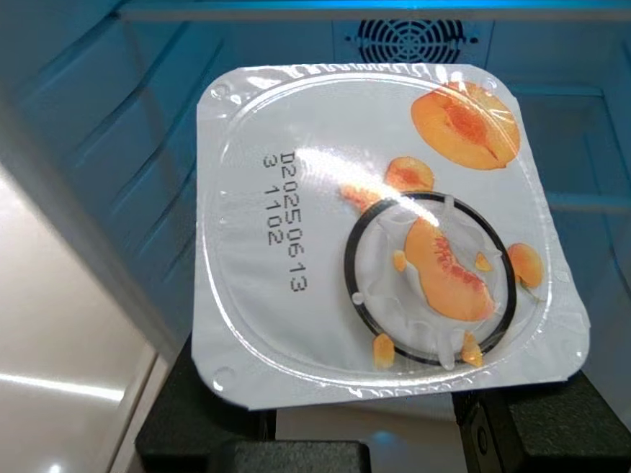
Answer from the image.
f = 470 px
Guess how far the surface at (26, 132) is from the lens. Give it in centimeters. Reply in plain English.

Maybe 21.9 cm.

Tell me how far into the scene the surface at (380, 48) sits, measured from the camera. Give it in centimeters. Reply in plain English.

Looks like 38.1 cm.

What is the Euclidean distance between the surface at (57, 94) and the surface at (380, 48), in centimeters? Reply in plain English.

That's roughly 24.8 cm.

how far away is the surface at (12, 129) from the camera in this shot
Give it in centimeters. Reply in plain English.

Around 21.3 cm.

